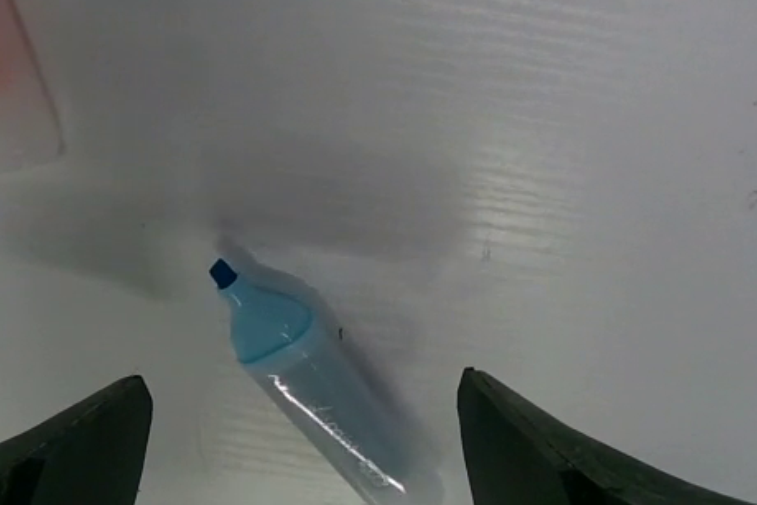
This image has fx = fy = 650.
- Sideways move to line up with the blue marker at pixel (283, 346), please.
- I'd say 5 millimeters left.
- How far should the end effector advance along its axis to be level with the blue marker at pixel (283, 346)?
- The blue marker at pixel (283, 346): 15 millimeters.
